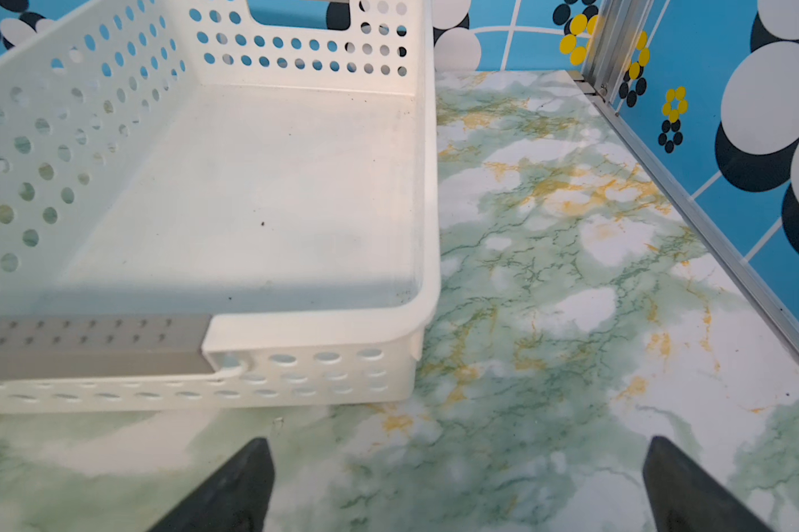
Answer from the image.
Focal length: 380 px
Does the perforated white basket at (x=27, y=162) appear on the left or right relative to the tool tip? For the perforated white basket at (x=27, y=162), it's left.
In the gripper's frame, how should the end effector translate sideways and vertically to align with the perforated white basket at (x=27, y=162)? The gripper should go 202 millimetres left and 38 millimetres up.
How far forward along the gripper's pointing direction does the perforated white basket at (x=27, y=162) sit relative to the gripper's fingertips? It's 114 millimetres.
